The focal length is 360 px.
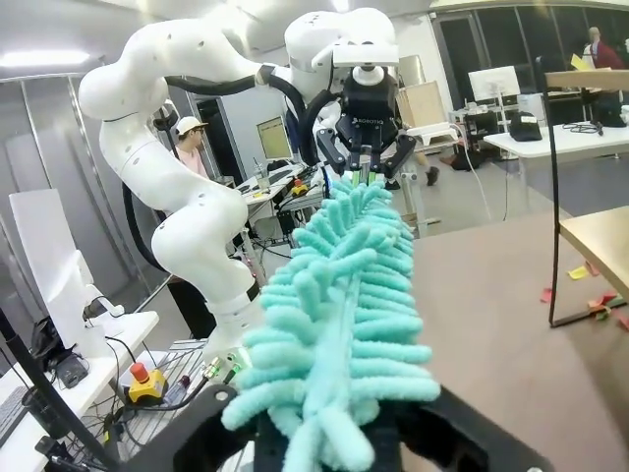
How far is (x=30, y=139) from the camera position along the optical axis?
102.91 inches

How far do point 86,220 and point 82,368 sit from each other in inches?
129.91

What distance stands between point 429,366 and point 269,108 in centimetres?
530.2

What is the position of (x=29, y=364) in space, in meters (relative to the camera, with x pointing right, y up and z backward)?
(-0.375, -0.157, -0.337)

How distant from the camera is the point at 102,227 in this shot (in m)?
3.549

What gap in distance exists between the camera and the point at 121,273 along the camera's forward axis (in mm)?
3730

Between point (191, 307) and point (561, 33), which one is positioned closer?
point (191, 307)

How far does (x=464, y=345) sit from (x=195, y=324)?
7.441ft

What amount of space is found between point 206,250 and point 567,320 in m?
0.601

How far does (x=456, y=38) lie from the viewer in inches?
191.74

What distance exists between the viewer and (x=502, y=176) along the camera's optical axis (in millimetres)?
3623

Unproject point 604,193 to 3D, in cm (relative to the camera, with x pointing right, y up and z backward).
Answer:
(263.8, 46.8, -242.1)

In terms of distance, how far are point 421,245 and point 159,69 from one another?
66.3 centimetres

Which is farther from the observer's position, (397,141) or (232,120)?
(232,120)

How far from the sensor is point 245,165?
18.045 feet

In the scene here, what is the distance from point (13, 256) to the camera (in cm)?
215.5

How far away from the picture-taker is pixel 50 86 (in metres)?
2.798

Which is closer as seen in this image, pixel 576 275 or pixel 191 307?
pixel 576 275

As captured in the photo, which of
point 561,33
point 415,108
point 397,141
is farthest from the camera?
point 561,33

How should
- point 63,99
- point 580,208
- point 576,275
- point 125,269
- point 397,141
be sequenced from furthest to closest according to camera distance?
1. point 125,269
2. point 63,99
3. point 580,208
4. point 576,275
5. point 397,141

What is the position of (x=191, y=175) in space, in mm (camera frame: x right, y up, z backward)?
(-238, 133, -644)

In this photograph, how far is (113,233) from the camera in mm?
3689

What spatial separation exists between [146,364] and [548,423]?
3.130ft
